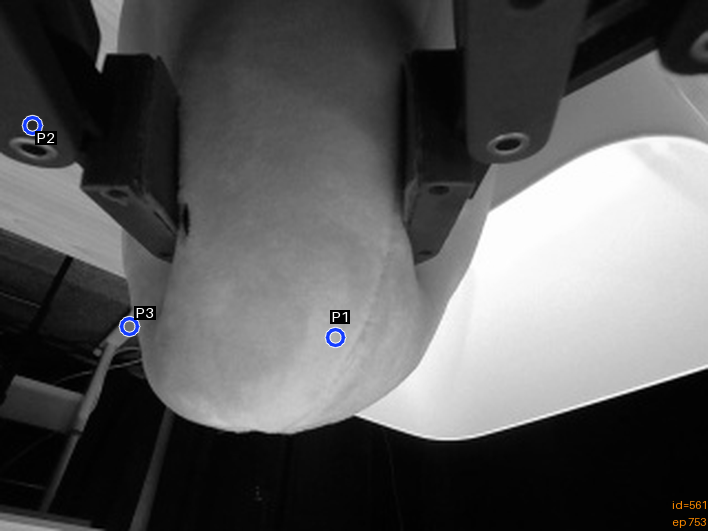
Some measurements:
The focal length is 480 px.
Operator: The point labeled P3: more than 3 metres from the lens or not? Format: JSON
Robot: {"answer": false}
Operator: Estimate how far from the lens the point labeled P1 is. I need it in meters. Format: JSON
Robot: {"answer_m": 0.08}
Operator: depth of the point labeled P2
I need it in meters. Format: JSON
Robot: {"answer_m": 0.06}
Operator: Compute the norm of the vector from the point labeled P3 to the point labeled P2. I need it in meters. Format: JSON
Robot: {"answer_m": 1.83}
